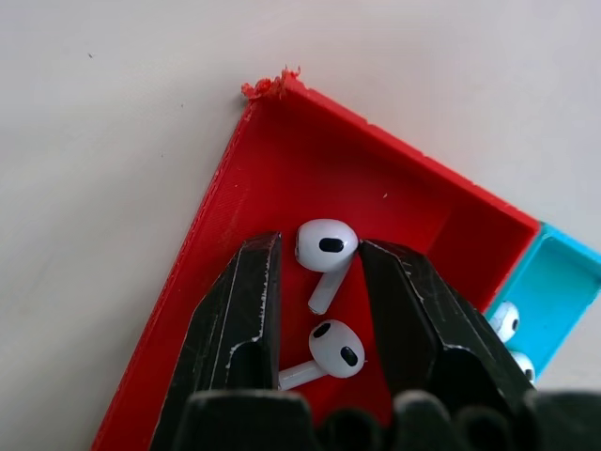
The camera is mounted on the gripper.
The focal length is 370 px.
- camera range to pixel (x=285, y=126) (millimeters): 99
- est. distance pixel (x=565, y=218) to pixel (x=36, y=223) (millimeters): 162
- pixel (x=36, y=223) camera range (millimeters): 95
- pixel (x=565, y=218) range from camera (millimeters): 125
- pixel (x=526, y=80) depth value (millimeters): 111
